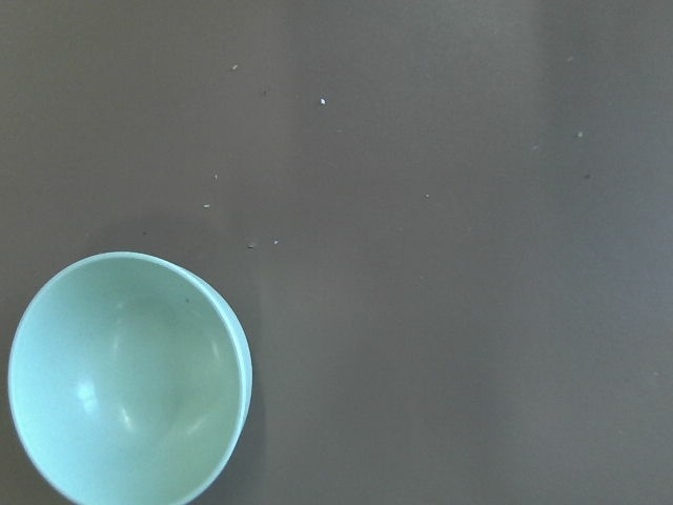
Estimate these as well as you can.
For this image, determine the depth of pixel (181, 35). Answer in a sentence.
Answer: The camera sees pixel (181, 35) at a depth of 310 mm.
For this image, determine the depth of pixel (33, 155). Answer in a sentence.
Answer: The camera sees pixel (33, 155) at a depth of 329 mm.
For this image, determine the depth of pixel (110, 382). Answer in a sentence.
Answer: The camera sees pixel (110, 382) at a depth of 309 mm.
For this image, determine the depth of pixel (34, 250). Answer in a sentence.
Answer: The camera sees pixel (34, 250) at a depth of 329 mm.
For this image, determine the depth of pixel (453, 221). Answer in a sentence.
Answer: The camera sees pixel (453, 221) at a depth of 276 mm.
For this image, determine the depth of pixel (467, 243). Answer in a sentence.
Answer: The camera sees pixel (467, 243) at a depth of 274 mm.
